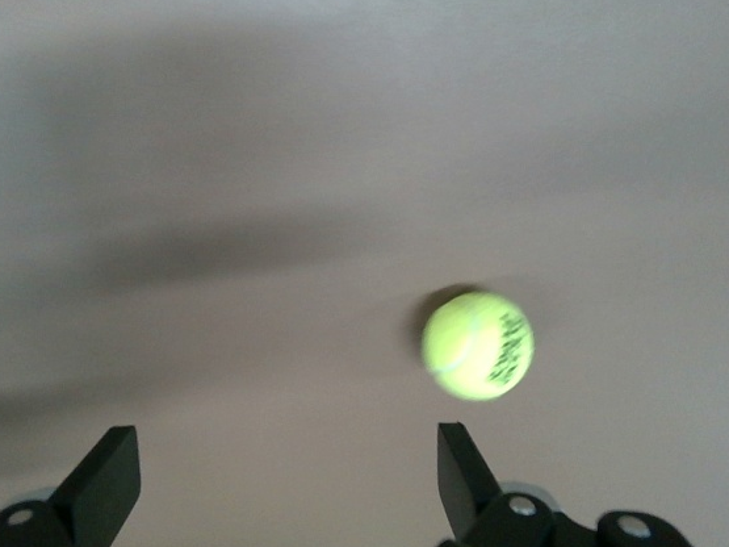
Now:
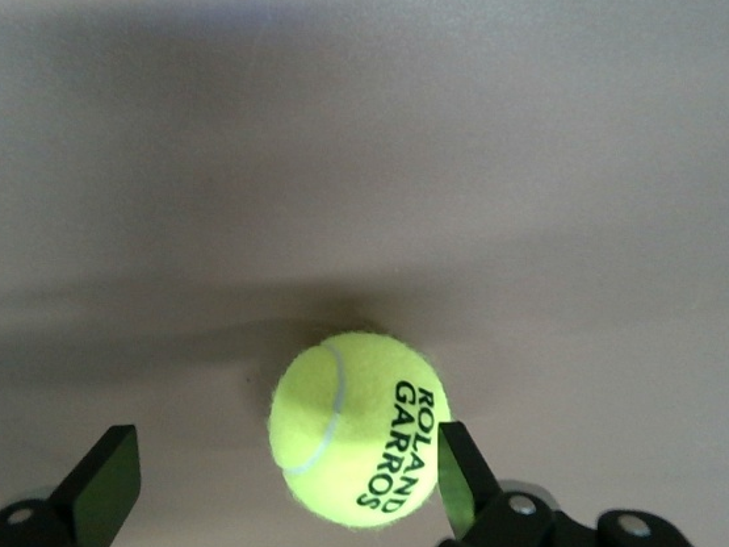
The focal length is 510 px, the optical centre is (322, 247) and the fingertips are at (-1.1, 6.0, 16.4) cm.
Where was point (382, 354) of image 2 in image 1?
[492, 301]
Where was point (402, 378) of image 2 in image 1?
[504, 313]
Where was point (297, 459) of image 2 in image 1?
[448, 362]
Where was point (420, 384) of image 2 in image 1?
[514, 316]
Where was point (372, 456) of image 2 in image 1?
[493, 354]
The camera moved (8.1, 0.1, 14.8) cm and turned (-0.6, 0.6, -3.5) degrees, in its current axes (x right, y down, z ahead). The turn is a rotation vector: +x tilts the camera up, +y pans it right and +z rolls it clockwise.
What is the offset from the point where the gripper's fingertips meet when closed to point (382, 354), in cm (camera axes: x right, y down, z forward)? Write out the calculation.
Match in image 1: (492, 301)
Lens distortion: small
With the camera's turn undone = (492, 301) rotated by (0.6, -0.6, 3.5) degrees = (482, 305)
Shift in x = 482 − 382 = 100 px
Pixels from centre = 482 − 322 = 160 px
Depth = (focal length × move right − pixels from centre × move ahead) ÷ shift = (510 × 8.1 − 160 × 14.8) ÷ 100 = (4131 − 2368) ÷ 100 = 1763 ÷ 100 = 17.6 cm
Right of the camera = (x − centre x) × depth ÷ focal length = (382 − 322) × 17.6 ÷ 510 = 2.1 cm
Down from the camera = (y − centre y) × depth ÷ focal length = (354 − 247) × 17.6 ÷ 510 = 3.7 cm
Offset = (right, down, depth) − fingertips = (2.1, 3.7, 17.6) − (-1.1, 6.0, 16.4) = (3.2, -2.3, 1.2) cm
Between the fingers? no
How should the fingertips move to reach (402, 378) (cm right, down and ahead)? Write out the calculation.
Match in image 1: (504, 313)
Lens distortion: small
With the camera's turn undone = (504, 313) rotated by (0.6, -0.6, 3.5) degrees = (494, 318)
Shift in x = 494 − 402 = 92 px
Pixels from centre = 494 − 322 = 172 px
Depth = (focal length × move right − pixels from centre × move ahead) ÷ shift = (510 × 8.1 − 172 × 14.8) ÷ 92 = (4131 − 2545.6) ÷ 92 = 1585.4 ÷ 92 = 17.2 cm
Right of the camera = (x − centre x) × depth ÷ focal length = (402 − 322) × 17.2 ÷ 510 = 2.7 cm
Down from the camera = (y − centre y) × depth ÷ focal length = (378 − 247) × 17.2 ÷ 510 = 4.4 cm
Offset = (right, down, depth) − fingertips = (2.7, 4.4, 17.2) − (-1.1, 6.0, 16.4) = (3.8, -1.6, 0.8) cm
Between the fingers? maybe
